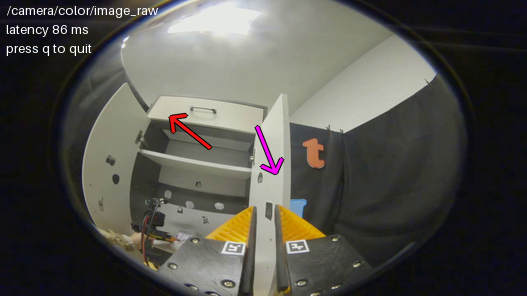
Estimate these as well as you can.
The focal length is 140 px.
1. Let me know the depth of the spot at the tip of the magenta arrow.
22.3 cm
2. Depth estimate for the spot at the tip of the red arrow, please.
40.4 cm
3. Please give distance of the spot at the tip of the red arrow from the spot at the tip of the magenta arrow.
46.1 cm
